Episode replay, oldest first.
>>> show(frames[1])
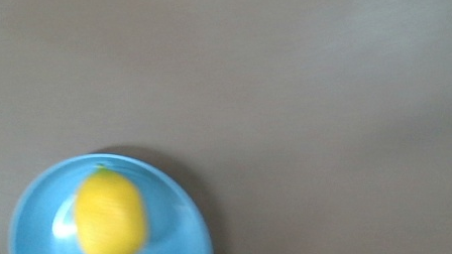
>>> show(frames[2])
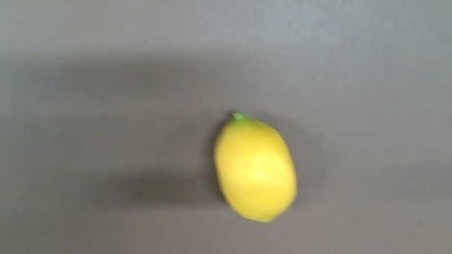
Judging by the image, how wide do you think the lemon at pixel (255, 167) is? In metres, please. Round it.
0.06 meters
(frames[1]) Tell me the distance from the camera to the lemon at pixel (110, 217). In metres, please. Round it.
0.32 meters
